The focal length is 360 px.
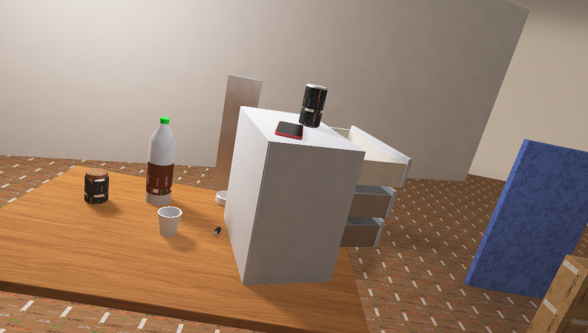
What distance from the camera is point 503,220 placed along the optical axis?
2522mm

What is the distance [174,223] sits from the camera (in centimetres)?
108.9

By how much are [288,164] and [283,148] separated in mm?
45

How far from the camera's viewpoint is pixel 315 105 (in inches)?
41.26

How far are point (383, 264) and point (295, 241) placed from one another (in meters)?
1.991

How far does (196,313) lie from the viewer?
840 mm

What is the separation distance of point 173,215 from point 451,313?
2029mm

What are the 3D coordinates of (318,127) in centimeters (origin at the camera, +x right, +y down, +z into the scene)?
(7.6, -12.1, 110.2)

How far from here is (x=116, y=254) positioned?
975 mm

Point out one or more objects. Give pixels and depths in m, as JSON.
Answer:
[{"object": "bottle", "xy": [160, 164], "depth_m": 1.225}, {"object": "cup", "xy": [168, 223], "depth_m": 1.078}, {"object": "can", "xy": [313, 105], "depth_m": 1.048}, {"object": "phone", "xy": [289, 130], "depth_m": 0.941}]

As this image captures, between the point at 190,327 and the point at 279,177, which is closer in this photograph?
the point at 279,177

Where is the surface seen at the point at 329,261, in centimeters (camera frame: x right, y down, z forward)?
(10.1, 27.3, 102.5)

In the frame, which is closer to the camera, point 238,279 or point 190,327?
point 238,279

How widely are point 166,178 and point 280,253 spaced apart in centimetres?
54.2

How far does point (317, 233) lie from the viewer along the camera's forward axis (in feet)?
3.199

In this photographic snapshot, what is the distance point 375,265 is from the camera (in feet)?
8.900

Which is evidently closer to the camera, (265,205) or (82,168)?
(265,205)

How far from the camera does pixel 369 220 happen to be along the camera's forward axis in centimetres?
109.9
